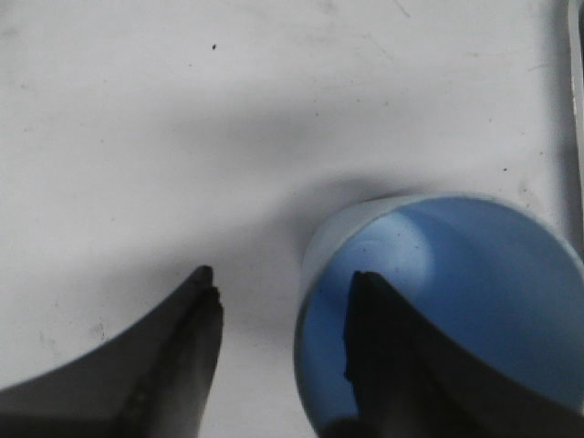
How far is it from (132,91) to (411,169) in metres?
0.118

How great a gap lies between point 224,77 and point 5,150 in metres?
0.090

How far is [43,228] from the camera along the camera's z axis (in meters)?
0.180

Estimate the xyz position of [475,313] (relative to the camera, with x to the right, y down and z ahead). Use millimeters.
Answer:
(65, 41, 160)

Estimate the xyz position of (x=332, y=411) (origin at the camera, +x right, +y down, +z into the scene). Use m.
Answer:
(0.013, 0.071, 0.150)

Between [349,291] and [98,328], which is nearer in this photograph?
[349,291]

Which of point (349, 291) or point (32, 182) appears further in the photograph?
point (32, 182)

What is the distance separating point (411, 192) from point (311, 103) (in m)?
0.056

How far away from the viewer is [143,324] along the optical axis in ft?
0.294

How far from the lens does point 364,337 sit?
0.118 m

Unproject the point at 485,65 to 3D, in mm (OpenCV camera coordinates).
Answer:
(81, -56, 189)

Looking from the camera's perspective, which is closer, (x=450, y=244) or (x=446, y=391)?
(x=446, y=391)

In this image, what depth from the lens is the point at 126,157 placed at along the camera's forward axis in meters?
0.180

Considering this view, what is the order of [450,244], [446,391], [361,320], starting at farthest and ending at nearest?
[450,244], [361,320], [446,391]

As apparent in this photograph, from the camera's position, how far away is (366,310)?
12.0 cm

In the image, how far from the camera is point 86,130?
0.178 m

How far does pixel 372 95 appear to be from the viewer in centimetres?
18.6

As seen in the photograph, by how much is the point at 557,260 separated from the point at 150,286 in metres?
0.149

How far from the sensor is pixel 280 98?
18.3cm

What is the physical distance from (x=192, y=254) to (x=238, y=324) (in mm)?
35

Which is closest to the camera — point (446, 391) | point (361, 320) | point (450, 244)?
point (446, 391)

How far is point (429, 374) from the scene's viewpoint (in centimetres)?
8.0

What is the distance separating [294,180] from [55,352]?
0.120 m
